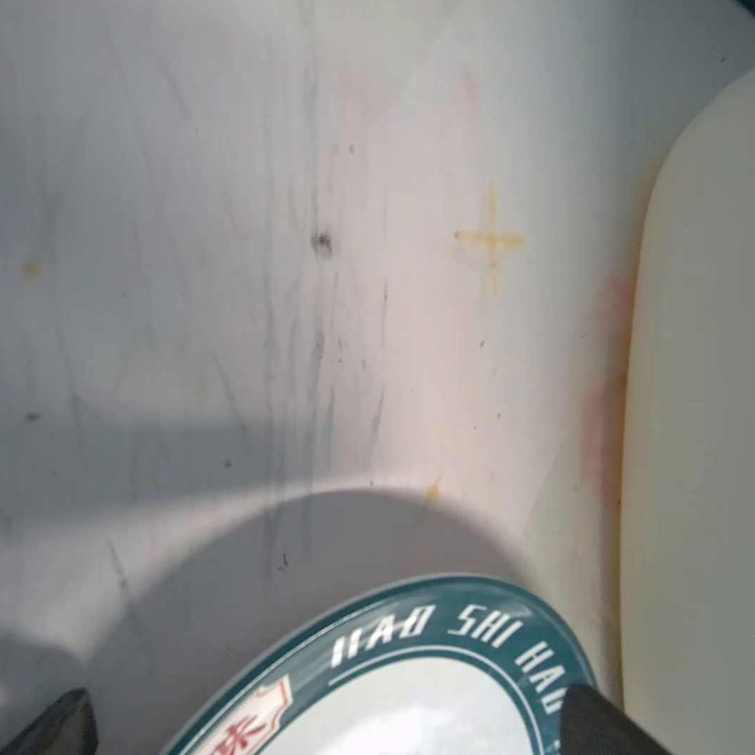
How does the arm need to move the fingertips, in the gripper frame, to reach the lettered plate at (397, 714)?
Right by 0.020 m, down by 0.028 m, forward by 0.018 m.

